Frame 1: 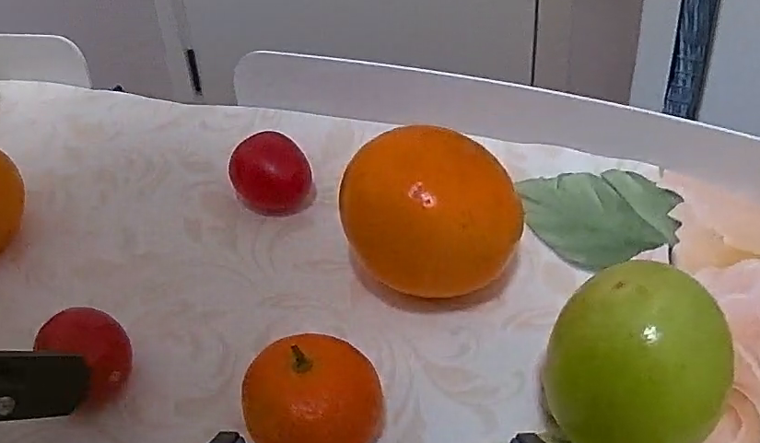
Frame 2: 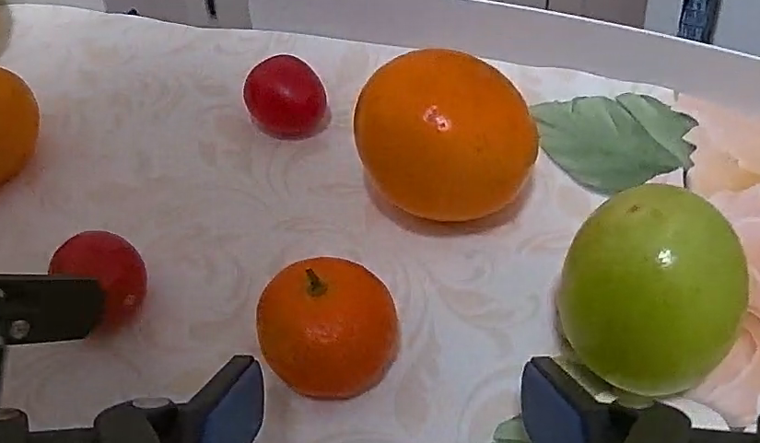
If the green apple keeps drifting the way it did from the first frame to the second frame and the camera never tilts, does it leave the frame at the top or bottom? top
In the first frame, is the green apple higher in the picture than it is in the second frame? no
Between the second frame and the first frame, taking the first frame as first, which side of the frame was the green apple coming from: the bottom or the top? the bottom
